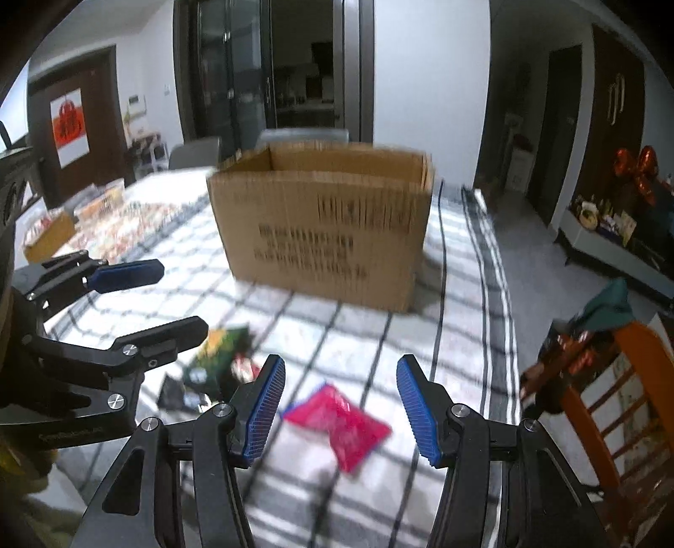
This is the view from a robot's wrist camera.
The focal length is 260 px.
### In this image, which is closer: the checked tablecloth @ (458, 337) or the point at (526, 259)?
The checked tablecloth @ (458, 337).

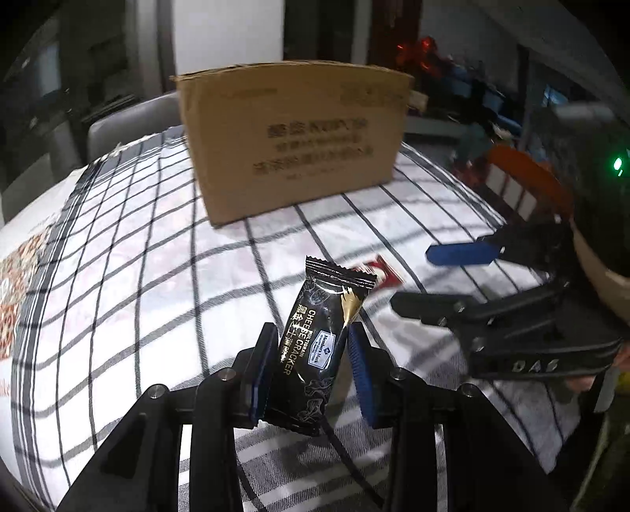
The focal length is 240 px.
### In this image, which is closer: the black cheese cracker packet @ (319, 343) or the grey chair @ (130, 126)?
The black cheese cracker packet.

